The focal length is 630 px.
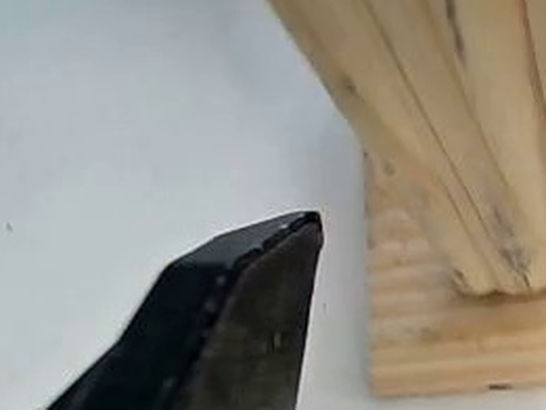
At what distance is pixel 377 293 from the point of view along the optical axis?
0.170 metres

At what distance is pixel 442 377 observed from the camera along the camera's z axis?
16.4 centimetres

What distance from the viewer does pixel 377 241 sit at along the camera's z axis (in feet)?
0.584

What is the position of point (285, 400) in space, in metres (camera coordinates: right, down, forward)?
(0.002, 0.027, 0.089)

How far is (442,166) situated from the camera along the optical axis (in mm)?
107

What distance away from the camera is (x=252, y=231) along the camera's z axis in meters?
0.095

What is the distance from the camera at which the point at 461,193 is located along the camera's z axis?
0.370ft

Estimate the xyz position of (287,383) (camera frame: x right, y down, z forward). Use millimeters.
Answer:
(2, 25, 90)

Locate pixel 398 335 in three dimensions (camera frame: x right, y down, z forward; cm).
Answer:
(3.2, 3.4, 16.2)

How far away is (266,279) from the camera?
0.273ft

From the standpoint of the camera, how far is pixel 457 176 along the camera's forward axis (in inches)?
4.27

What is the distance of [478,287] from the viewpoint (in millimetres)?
145
